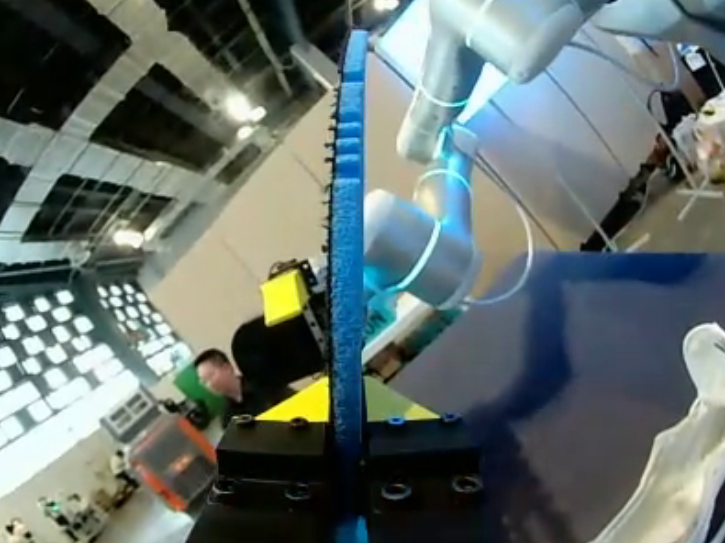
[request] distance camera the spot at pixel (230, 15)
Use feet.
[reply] 13.7 ft
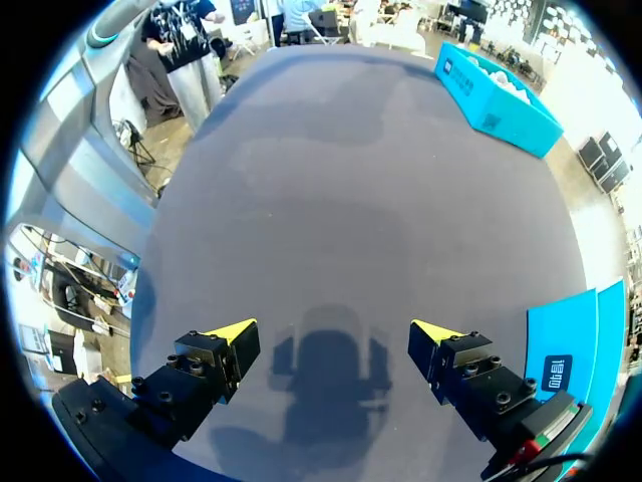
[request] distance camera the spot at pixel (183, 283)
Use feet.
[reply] 0.8 ft
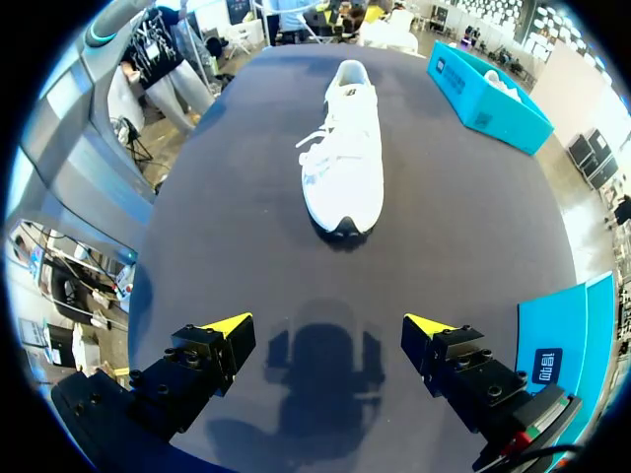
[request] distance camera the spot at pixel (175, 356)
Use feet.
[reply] 0.2 ft
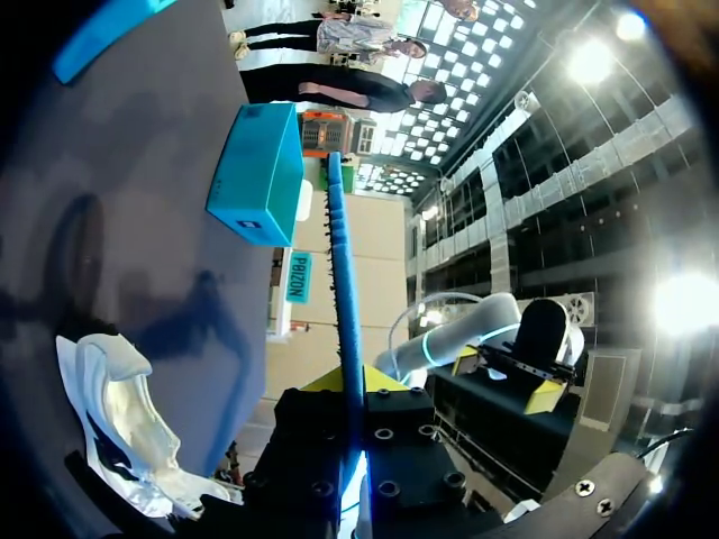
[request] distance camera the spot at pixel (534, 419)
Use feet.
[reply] 9.5 ft
